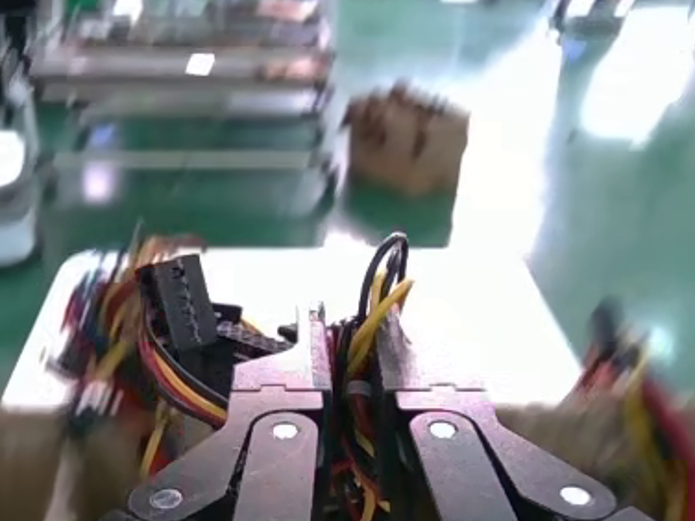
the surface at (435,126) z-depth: 2.943m
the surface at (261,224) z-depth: 2.826m
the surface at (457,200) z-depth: 3.161m
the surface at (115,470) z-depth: 0.321m
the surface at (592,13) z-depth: 5.930m
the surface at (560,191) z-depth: 3.291m
